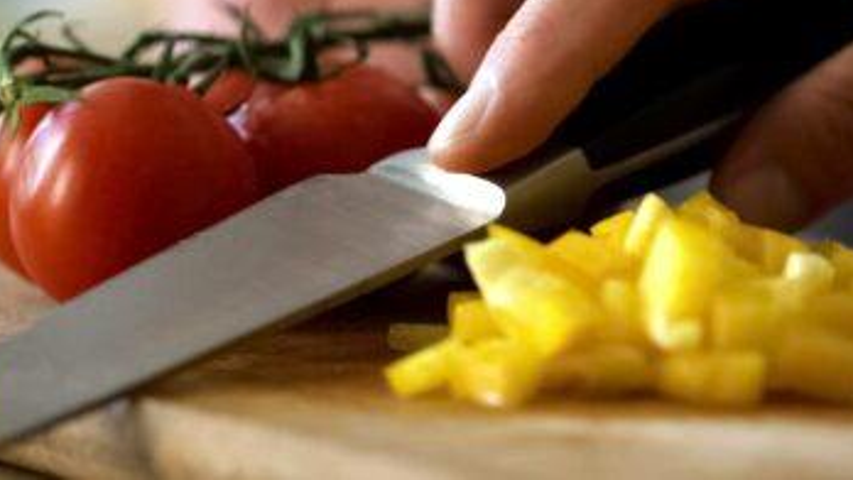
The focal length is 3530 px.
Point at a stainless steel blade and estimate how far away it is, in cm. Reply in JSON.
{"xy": [234, 285], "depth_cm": 76.0}
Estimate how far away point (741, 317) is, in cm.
71.7
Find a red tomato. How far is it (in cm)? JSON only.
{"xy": [123, 182], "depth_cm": 80.3}
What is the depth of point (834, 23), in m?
0.918
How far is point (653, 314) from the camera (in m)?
0.723
